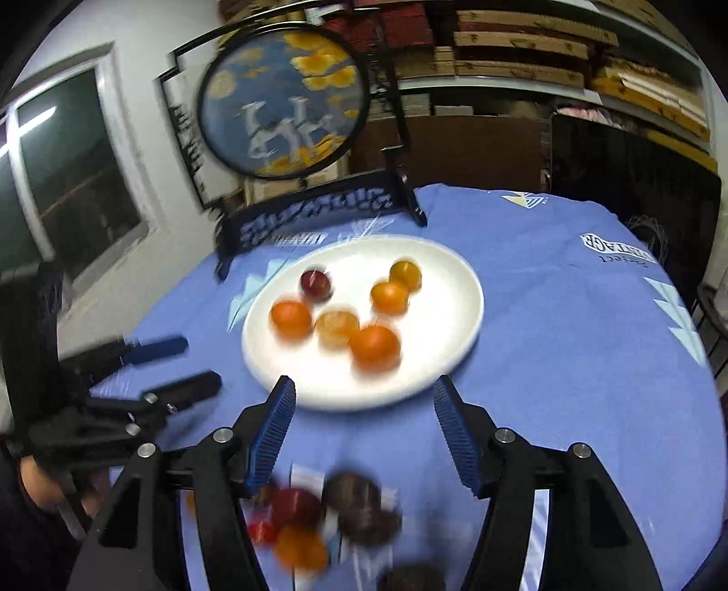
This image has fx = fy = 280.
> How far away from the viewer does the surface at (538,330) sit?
about 25.3 cm
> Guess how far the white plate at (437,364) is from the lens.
about 22.4 cm
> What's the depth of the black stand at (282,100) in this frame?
about 36.0 cm
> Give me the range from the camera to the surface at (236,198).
about 140.5 cm
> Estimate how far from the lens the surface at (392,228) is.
about 48.5 cm
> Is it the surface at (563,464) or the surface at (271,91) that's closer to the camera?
the surface at (563,464)
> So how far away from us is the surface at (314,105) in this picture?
about 37.5 cm
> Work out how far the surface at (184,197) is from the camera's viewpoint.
about 112.5 cm
